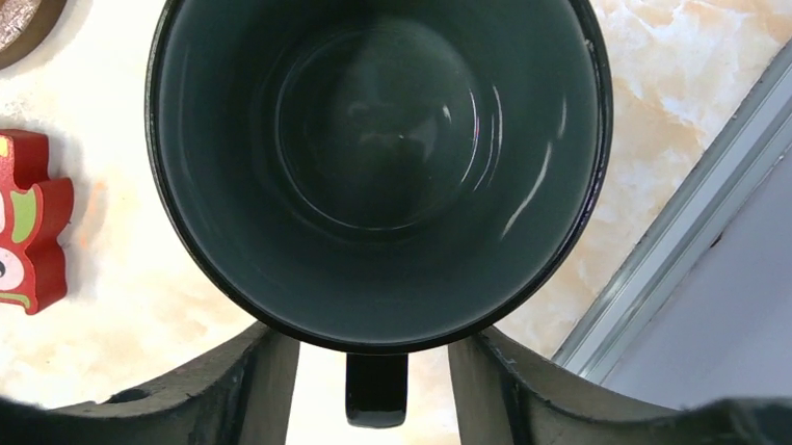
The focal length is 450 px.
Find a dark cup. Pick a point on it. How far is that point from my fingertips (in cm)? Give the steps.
Where the fingertips would meet: at (373, 314), depth ≈ 14.9 cm
Dark cup: at (379, 132), depth ≈ 14.8 cm
Ahead = object depth - fingertip depth = 14.8 - 14.9 = -0.1 cm
Right of the fingertips ≈ 0.2 cm
Down from the fingertips ≈ -6.0 cm
Total distance = √(ahead² + right² + down²) = √((-0.1)² + 0.2² + (-6.0)²) = 6.0 cm
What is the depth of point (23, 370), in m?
0.204
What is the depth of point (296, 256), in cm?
12.2
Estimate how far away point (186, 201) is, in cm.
9.3
